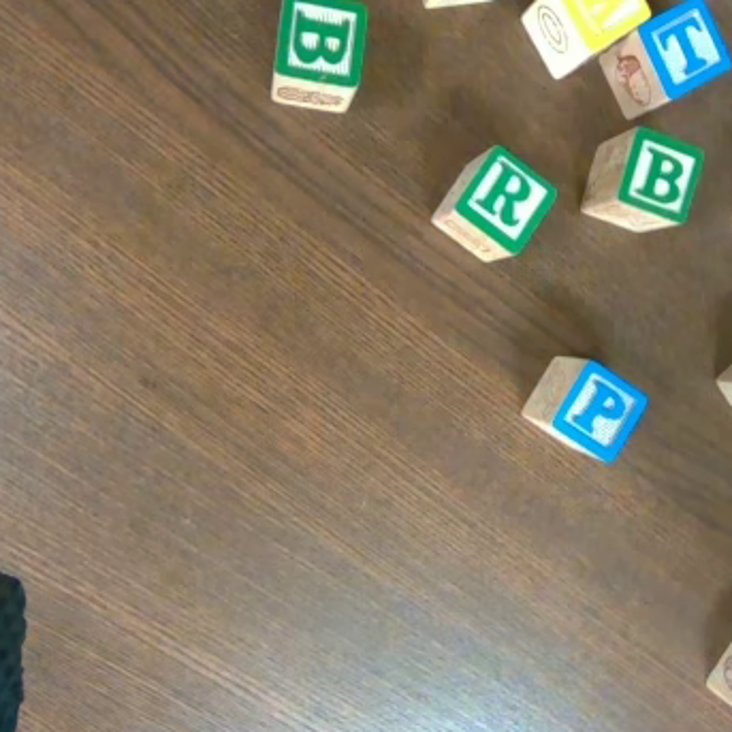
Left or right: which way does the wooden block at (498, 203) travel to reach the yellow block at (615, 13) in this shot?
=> right
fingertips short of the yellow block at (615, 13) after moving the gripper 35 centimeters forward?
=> no
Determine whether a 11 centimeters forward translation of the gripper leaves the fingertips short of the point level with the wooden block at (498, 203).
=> yes
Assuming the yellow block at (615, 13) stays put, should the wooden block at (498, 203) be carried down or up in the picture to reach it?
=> up
